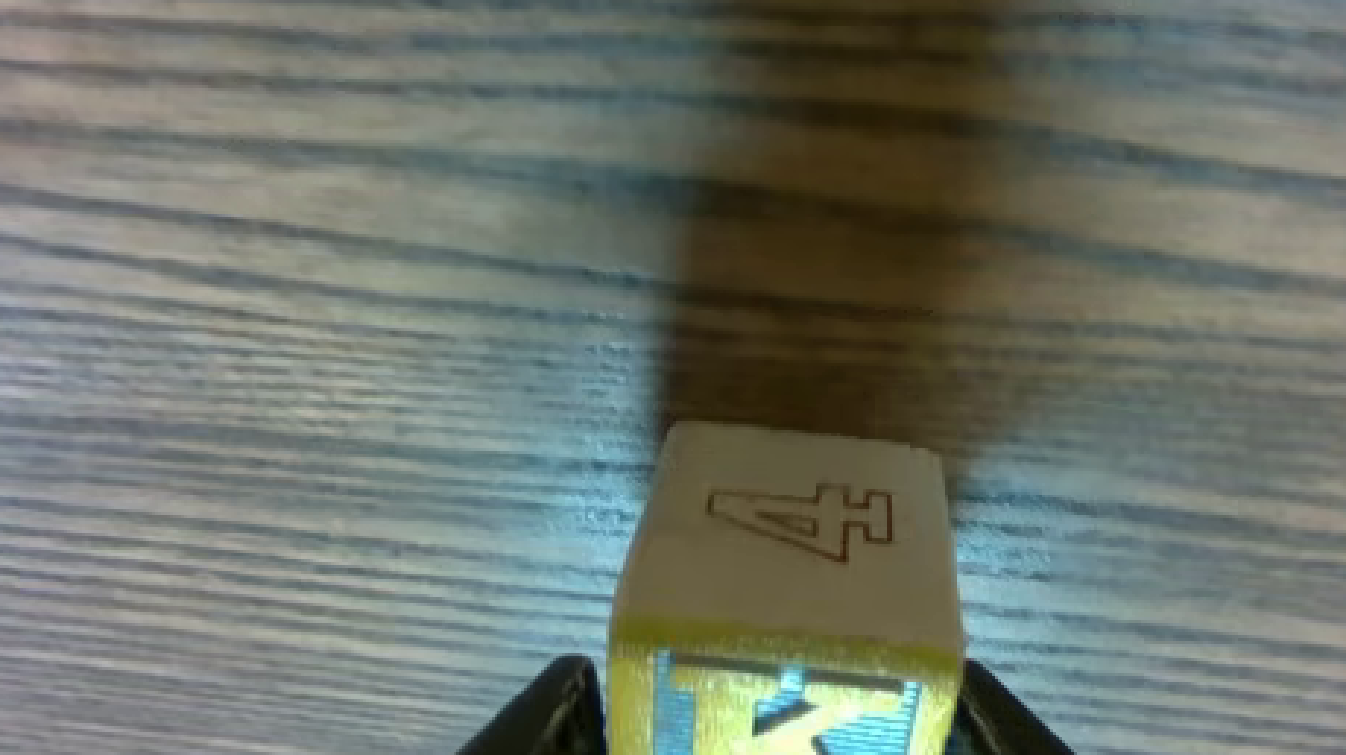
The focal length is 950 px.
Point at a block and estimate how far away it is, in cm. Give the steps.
Position in the image: (785, 633)
Edge pixels: (613, 625), (962, 664)
Apparent span = √((962 - 613)² + (664 - 625)²) = 351 px
Actual span ≈ 2.9 cm
Depth = focal length × actual span / apparent span = 950 × 2.9 / 351 = 7.8 cm
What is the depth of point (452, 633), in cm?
12.3
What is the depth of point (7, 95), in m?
0.094
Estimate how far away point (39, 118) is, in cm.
9.5
